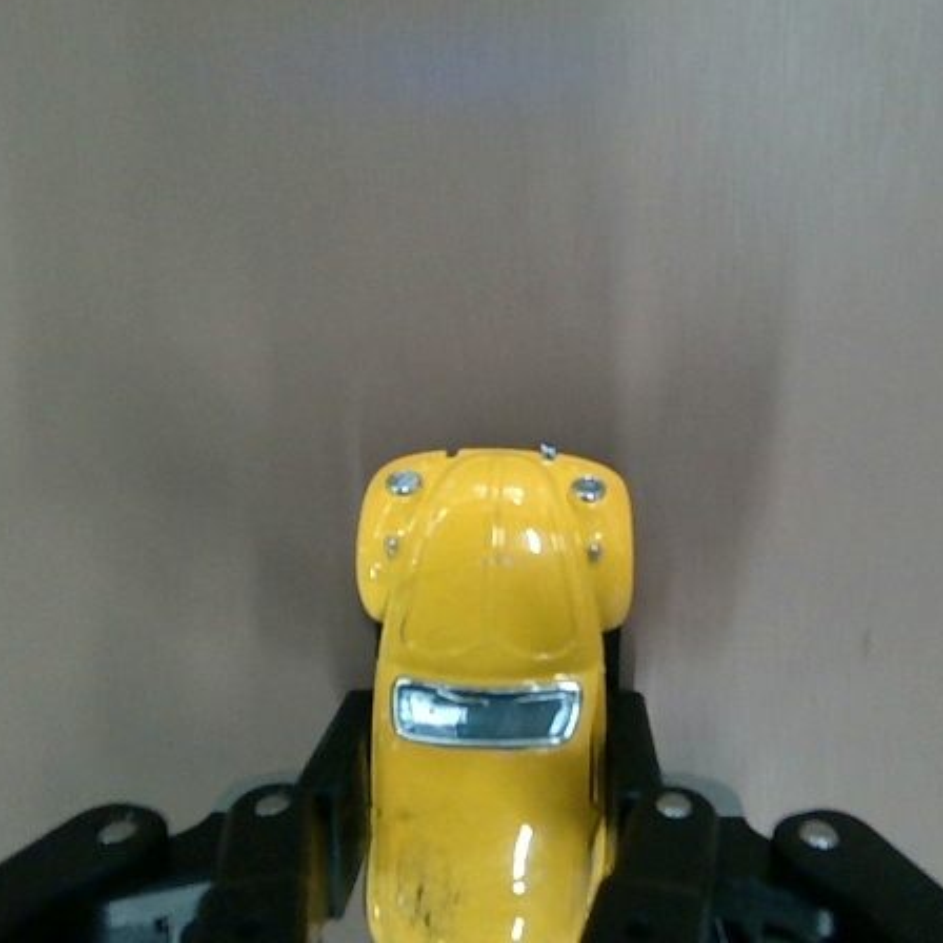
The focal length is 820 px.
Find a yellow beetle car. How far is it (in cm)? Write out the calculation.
Pixel: (493, 552)
Opposite edges: (375, 694), (605, 694)
Size in pixels = 605 - 375 = 230 px
True size ≈ 3.6 cm
Depth = focal length × true size / size in pixels = 820 × 3.6 / 230 = 12.8 cm
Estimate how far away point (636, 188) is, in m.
0.139
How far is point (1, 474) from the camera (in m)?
0.149
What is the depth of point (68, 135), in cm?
14.0
